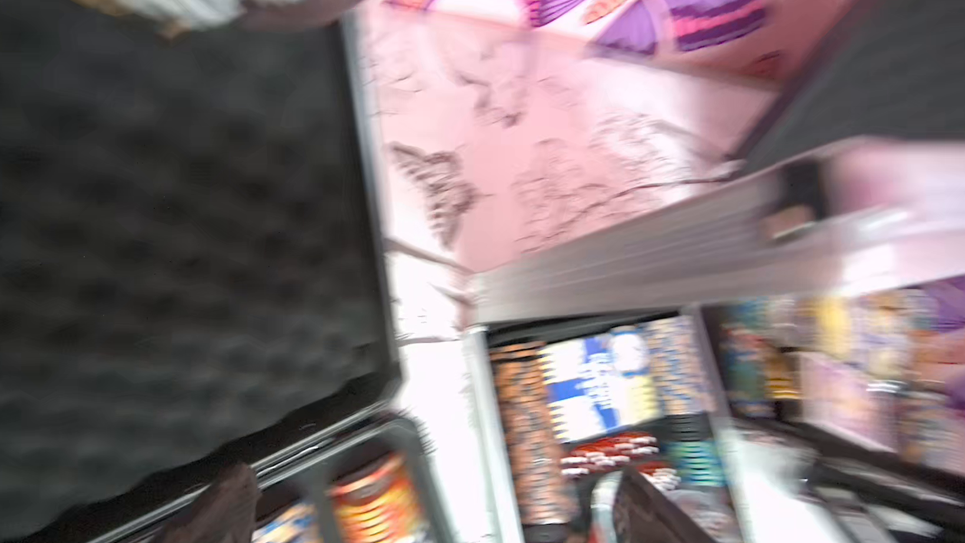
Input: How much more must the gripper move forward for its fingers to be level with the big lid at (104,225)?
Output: Approximately 7.6 centimeters
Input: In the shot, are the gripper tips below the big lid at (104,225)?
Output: Yes
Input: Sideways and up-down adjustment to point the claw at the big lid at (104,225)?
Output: Left 12.4 centimeters; up 3.4 centimeters
